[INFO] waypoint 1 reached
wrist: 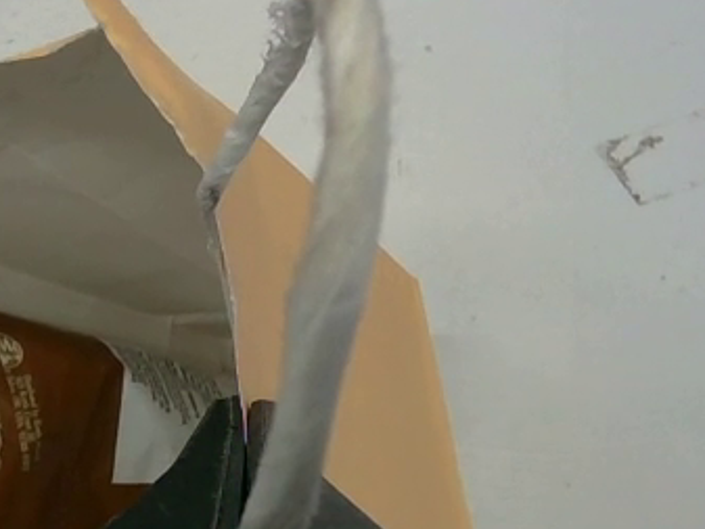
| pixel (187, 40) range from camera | 49.9 centimetres |
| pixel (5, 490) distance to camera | 23.7 centimetres |
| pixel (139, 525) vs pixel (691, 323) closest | pixel (139, 525) |
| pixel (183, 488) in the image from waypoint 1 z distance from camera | 9.7 centimetres |
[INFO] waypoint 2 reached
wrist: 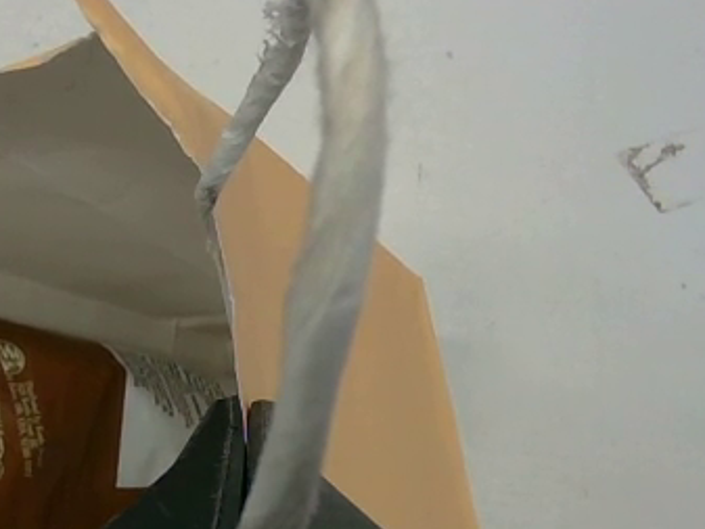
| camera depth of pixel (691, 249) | 48.9 centimetres |
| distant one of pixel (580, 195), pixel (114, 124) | pixel (580, 195) |
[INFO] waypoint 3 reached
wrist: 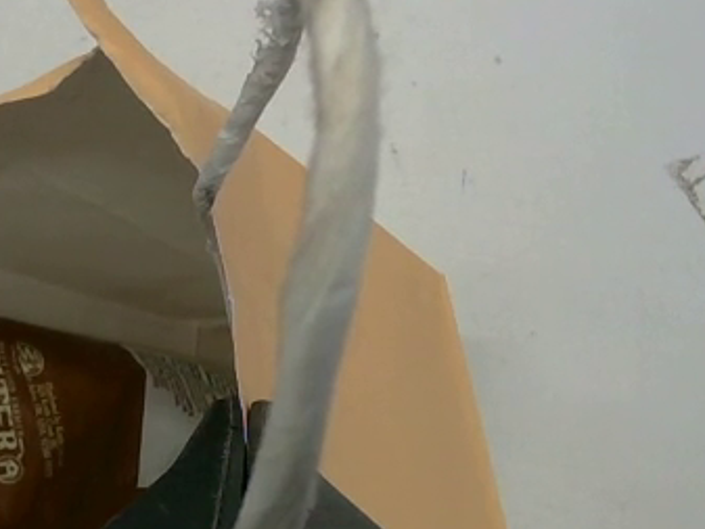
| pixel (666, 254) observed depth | 47.8 centimetres |
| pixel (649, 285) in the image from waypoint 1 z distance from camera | 47.8 centimetres |
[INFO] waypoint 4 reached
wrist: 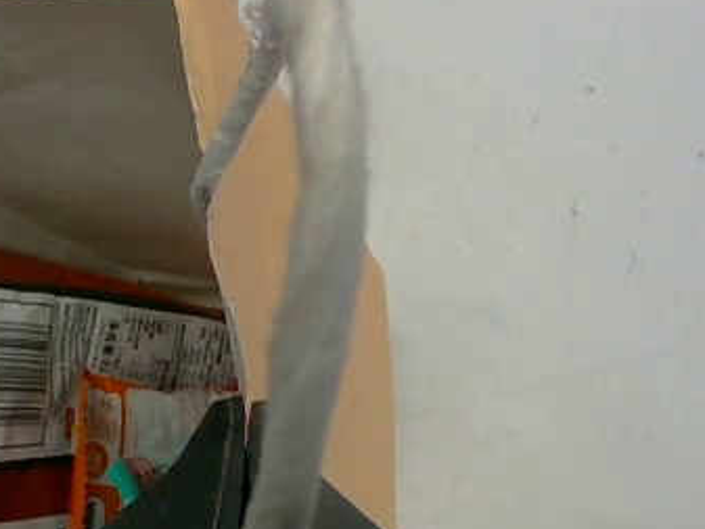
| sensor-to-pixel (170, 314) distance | 28.5 centimetres |
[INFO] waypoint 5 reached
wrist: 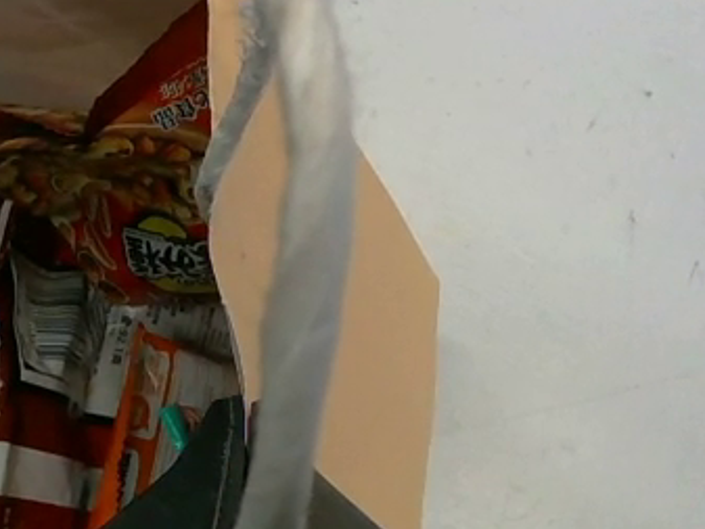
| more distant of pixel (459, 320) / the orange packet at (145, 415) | pixel (459, 320) |
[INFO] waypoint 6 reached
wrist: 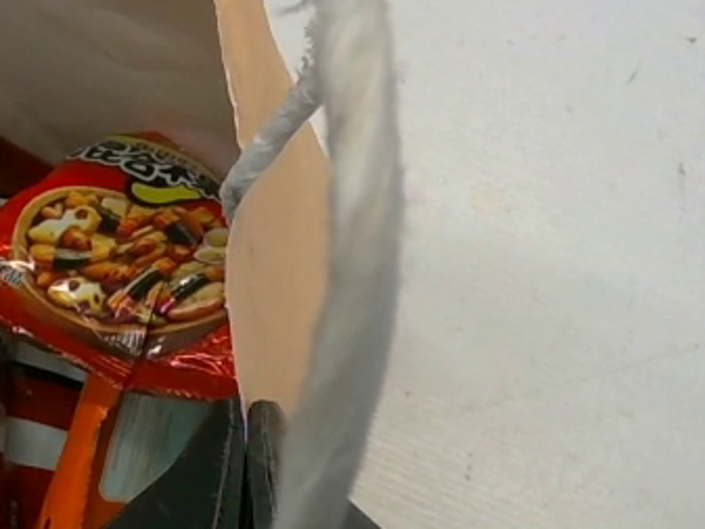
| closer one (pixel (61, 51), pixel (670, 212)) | pixel (61, 51) |
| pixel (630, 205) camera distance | 45.1 centimetres |
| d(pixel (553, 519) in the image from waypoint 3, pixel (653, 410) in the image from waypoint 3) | 8.0 centimetres |
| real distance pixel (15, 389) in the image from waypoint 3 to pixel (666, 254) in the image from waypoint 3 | 36.2 centimetres |
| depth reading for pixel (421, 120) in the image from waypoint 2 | 50.2 centimetres |
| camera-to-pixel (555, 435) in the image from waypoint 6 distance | 40.6 centimetres |
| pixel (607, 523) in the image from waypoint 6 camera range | 39.3 centimetres |
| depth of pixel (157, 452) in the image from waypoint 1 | 29.4 centimetres |
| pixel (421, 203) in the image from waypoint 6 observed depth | 44.3 centimetres |
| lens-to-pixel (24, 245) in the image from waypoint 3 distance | 24.1 centimetres |
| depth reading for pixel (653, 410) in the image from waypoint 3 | 44.0 centimetres |
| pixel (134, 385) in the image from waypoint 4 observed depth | 24.2 centimetres |
